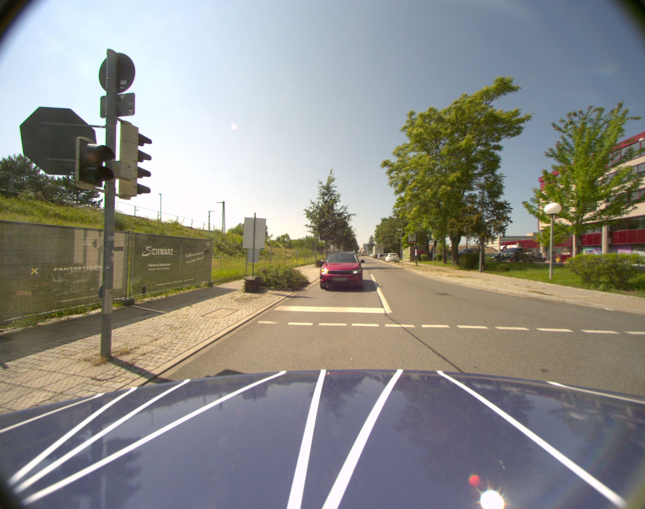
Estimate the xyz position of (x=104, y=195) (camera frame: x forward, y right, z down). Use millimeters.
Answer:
(3147, -3045, -856)

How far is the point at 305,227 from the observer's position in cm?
2436

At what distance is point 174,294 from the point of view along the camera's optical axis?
8061 mm

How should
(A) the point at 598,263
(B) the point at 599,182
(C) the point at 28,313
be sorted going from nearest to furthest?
(C) the point at 28,313 < (A) the point at 598,263 < (B) the point at 599,182

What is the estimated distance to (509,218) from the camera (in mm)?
15241

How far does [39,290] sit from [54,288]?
235mm

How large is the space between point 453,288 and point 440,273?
657cm

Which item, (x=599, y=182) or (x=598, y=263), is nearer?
(x=598, y=263)

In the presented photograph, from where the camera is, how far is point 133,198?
3.51 meters

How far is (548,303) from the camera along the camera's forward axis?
693 cm

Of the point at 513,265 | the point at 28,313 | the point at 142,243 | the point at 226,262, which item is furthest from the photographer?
the point at 226,262

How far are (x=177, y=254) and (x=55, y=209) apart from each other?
20578mm

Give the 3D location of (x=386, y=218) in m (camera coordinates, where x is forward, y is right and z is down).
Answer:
(63.34, 17.44, -10.91)

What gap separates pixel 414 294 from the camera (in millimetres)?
8780

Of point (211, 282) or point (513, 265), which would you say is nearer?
point (211, 282)

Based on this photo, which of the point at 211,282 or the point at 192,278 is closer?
the point at 192,278

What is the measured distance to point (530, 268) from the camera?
14978 mm

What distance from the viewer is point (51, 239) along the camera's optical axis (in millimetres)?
4500

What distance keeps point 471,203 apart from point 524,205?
20.9 feet

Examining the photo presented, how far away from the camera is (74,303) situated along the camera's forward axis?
16.4 feet

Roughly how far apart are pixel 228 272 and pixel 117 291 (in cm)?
740

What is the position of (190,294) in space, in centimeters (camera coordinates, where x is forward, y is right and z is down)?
(841, -493, 138)

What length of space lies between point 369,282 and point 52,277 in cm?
1111
